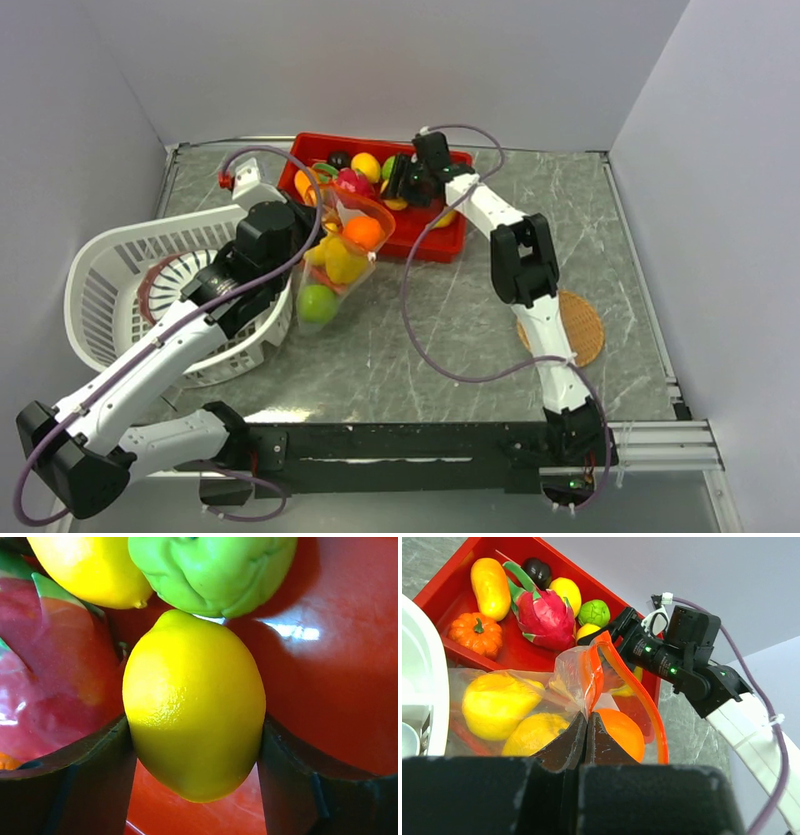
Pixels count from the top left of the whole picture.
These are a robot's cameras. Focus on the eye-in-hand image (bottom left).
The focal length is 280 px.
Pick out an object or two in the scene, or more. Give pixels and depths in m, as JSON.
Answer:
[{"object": "red tray", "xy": [343, 675], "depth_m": 0.126}, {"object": "green fruit", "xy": [209, 555], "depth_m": 0.086}, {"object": "dragon fruit", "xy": [39, 668], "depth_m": 0.128}, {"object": "yellow lemon", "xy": [195, 689], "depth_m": 0.104}]

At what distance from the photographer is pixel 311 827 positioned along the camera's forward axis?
64 millimetres

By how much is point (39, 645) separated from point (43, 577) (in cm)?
4.6

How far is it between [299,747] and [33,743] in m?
0.123

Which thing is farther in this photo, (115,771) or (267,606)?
(267,606)

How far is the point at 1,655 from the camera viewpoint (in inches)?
4.82

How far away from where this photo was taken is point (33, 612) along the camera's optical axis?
0.135 meters

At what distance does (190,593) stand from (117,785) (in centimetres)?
7.8

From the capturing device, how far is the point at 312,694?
0.442 feet

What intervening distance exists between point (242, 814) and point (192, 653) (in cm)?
11.8

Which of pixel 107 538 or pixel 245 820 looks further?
pixel 245 820

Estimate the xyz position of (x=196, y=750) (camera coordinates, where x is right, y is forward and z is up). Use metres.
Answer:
(-0.001, 0.107, -0.025)

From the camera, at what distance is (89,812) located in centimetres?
8.4

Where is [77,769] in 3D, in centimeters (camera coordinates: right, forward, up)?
(-3.3, 7.7, -2.3)

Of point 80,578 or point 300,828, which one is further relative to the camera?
point 80,578

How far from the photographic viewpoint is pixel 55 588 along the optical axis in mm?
146

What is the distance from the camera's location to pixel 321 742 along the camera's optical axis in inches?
5.43

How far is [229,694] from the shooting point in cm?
10.7
